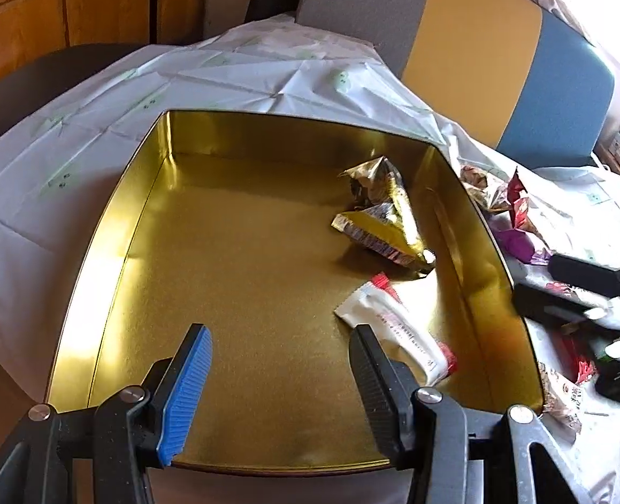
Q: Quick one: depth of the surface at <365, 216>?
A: Approx. 23.6 cm.
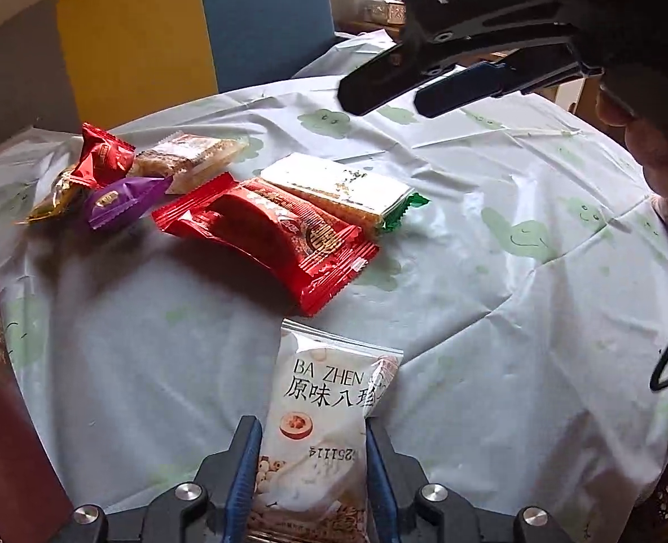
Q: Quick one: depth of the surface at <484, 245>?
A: Approx. 20.1 cm.
